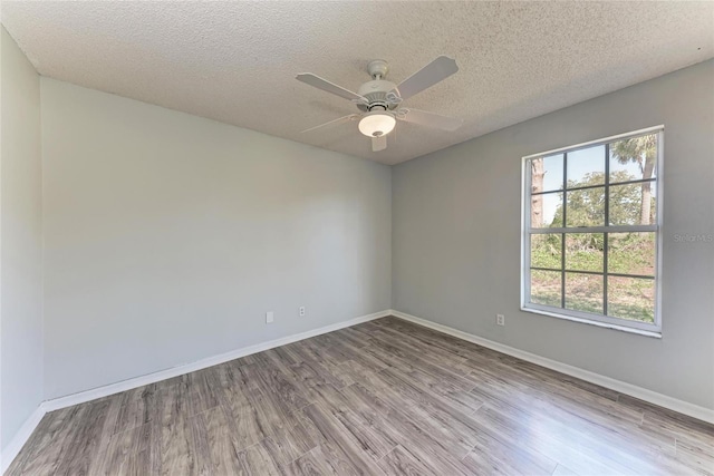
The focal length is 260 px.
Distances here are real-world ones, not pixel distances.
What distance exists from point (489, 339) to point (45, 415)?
3991mm

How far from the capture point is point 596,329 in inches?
88.9

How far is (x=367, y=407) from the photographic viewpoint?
6.51 ft

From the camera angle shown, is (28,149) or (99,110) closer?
(28,149)

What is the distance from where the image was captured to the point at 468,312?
3238mm

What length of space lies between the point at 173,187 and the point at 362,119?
1933 millimetres

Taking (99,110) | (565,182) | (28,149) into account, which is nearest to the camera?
(28,149)

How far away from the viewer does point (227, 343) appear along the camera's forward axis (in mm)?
2734

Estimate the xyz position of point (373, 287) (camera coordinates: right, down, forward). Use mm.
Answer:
(258, 783, 4102)

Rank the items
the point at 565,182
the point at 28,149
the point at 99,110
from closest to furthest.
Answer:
1. the point at 28,149
2. the point at 99,110
3. the point at 565,182

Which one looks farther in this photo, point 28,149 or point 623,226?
point 623,226

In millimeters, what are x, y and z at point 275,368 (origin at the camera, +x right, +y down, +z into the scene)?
(-815, 1298, 2557)

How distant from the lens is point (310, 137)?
3117mm

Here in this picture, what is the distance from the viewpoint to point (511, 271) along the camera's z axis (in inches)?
112

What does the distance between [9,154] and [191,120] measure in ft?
4.19

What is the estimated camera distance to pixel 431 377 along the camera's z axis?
2.39 metres

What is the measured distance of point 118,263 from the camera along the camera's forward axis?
2.19m

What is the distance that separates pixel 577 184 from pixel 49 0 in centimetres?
396

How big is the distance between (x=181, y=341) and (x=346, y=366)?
5.30ft

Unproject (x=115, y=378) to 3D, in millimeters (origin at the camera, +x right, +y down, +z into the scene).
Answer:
(-2031, 1182, 2162)

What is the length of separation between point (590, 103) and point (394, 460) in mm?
3225

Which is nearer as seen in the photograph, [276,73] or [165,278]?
[276,73]

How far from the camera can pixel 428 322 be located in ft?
12.2
